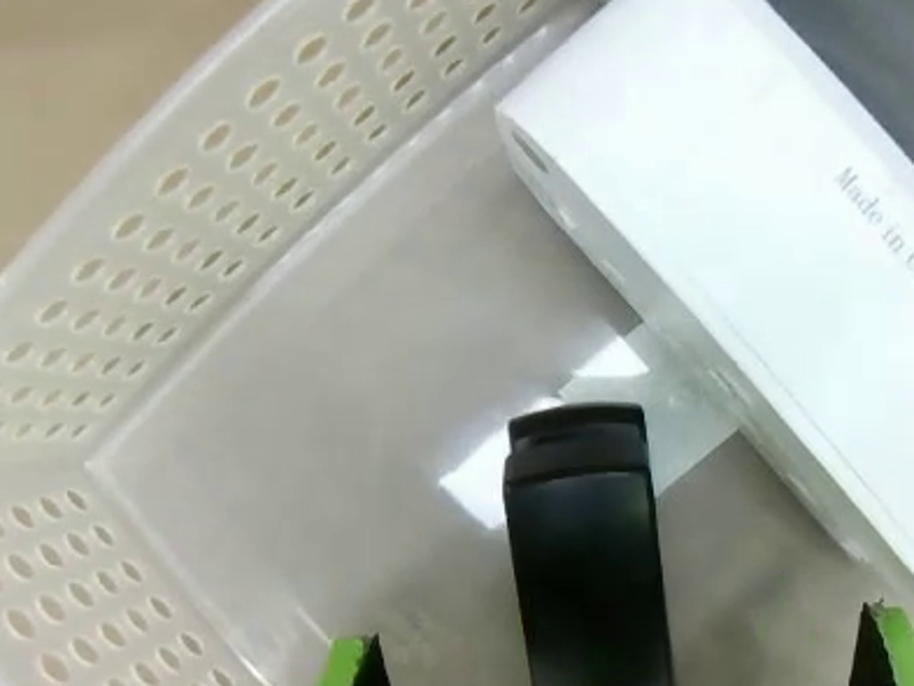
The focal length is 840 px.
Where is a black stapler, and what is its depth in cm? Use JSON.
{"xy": [594, 682], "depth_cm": 16.3}
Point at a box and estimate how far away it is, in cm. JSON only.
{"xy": [808, 354], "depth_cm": 13.6}
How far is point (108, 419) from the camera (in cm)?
19.8
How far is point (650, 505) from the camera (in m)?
0.16
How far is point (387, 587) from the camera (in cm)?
21.0
